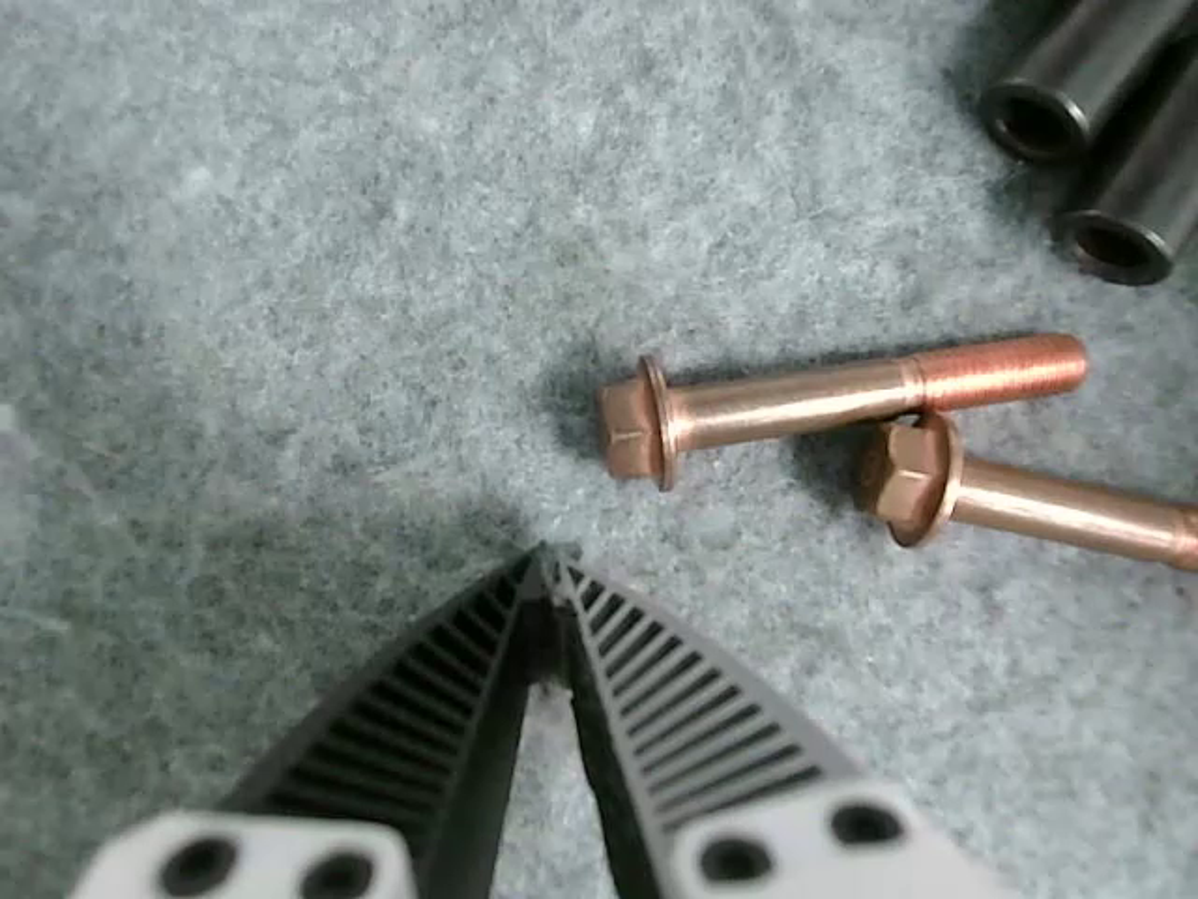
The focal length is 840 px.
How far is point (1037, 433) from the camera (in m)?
0.134
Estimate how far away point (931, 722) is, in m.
0.132
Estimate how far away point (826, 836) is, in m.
0.071
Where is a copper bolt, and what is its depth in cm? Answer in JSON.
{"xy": [921, 482], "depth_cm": 11.9}
